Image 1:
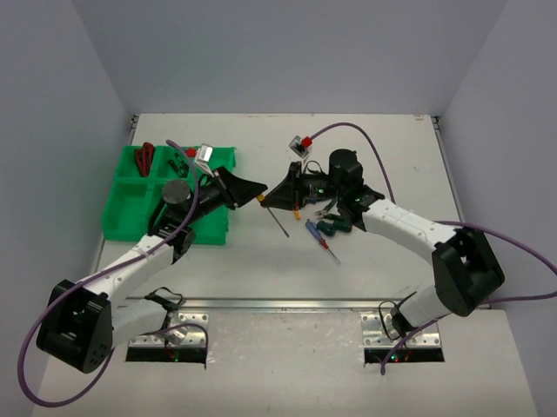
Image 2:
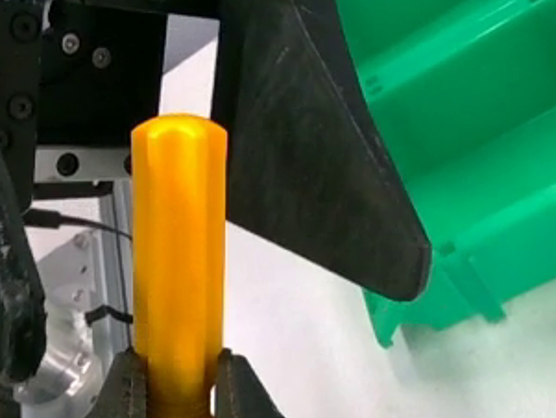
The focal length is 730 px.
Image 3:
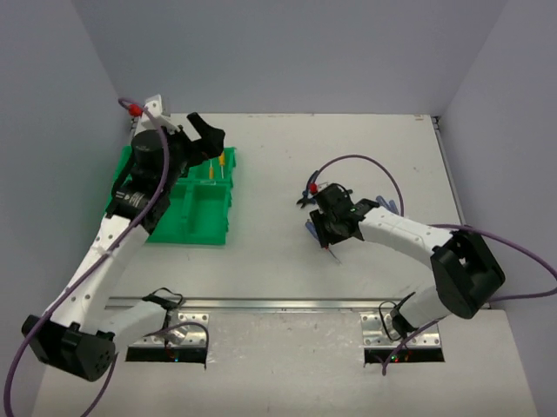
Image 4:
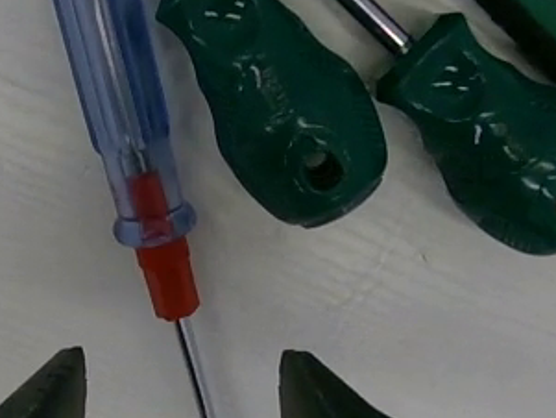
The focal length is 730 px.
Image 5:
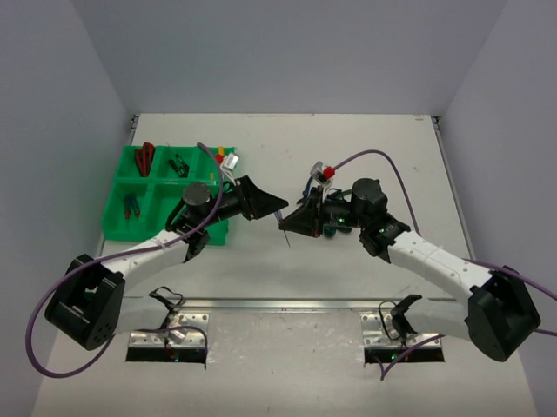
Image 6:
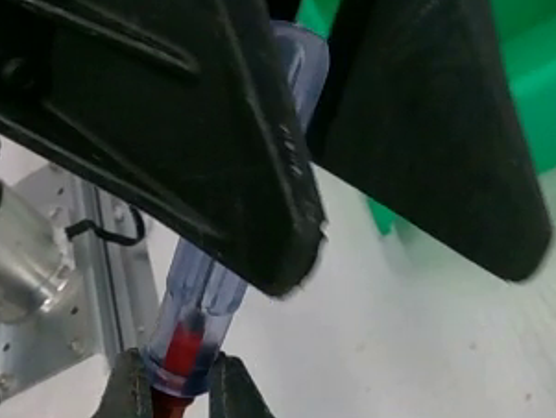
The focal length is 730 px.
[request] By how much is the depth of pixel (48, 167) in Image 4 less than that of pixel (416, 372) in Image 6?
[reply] 19.7 cm
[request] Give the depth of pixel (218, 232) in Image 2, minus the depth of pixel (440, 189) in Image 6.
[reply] -3.0 cm
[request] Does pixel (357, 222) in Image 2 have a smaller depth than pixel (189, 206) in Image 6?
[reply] no
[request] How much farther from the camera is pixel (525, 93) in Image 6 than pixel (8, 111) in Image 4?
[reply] 17.5 cm
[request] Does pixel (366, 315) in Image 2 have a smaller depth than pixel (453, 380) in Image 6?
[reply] no
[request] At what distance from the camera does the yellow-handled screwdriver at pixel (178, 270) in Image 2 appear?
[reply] around 12.8 cm
